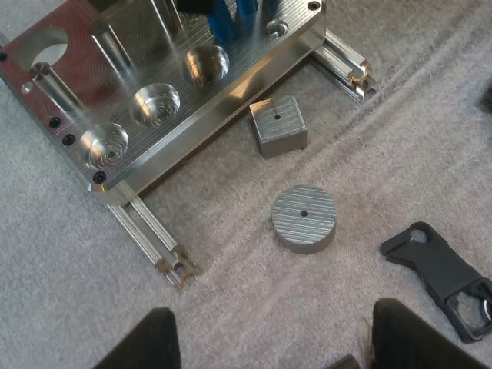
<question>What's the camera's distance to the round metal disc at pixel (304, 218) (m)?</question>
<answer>I'd estimate 0.355 meters.</answer>
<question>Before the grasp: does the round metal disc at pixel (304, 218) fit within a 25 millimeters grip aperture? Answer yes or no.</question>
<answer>No.</answer>
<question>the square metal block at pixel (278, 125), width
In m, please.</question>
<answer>About 0.041 meters across.</answer>
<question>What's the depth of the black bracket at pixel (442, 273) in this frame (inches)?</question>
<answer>Its depth is about 13.4 inches.</answer>
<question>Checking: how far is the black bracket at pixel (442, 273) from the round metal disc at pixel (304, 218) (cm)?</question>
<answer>10.6 centimeters or so.</answer>
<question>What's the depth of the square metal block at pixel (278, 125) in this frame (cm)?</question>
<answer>Roughly 38.8 centimeters from the viewpoint.</answer>
